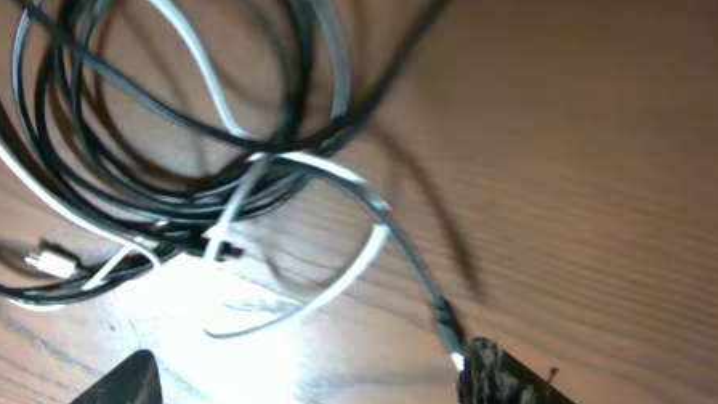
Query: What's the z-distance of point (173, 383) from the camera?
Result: 26.8 cm
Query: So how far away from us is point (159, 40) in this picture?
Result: 23.5 cm
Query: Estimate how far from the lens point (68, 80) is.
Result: 23.6 cm
